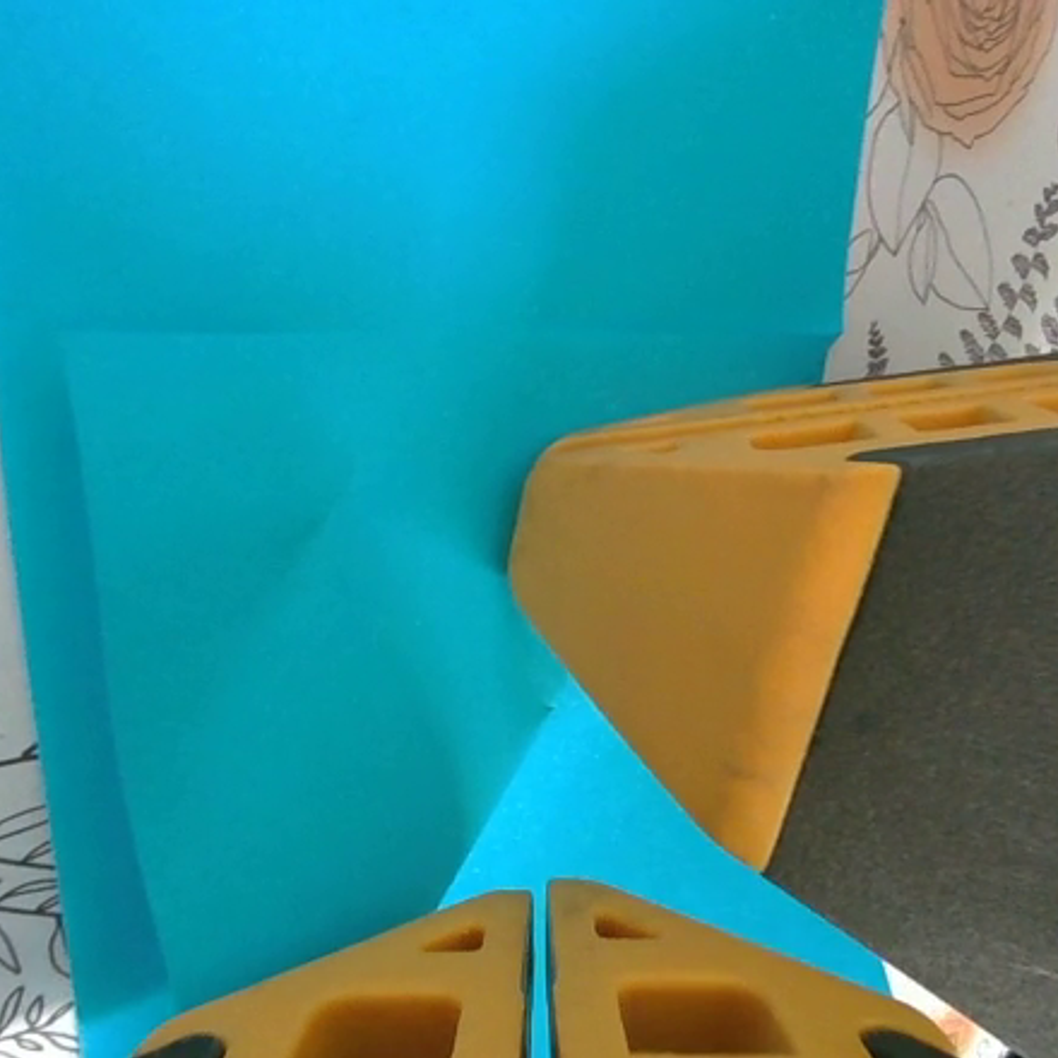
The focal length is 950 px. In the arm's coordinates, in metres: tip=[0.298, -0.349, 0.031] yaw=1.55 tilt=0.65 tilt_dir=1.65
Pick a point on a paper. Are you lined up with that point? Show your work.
Paper: at (631, 167)
Spot straight below the gripper: (441, 839)
Error right in the image ≈ 0.027 m
Error up in the image ≈ 0.070 m
Image right, in the arm's axes = (cos(yaw), sin(yaw)) = (cos(1.55), sin(1.55)) = (0.021, 1.000)
Image up, in the arm's axes = (-sin(yaw), cos(yaw)) = (-1.000, 0.021)
Move = error right × image right + error up × image up = 0.027 × (0.021, 1.000) + 0.070 × (-1.000, 0.021) = (-0.069, 0.028) m
New position = tip + move = (0.298, -0.349) + (-0.069, 0.028) = (0.229, -0.321) m
Length of the move = √((-0.069)² + 0.028²) = 0.074 m
Lined up (within 0.02 m)? 0.074 ≥ 0.02, so no
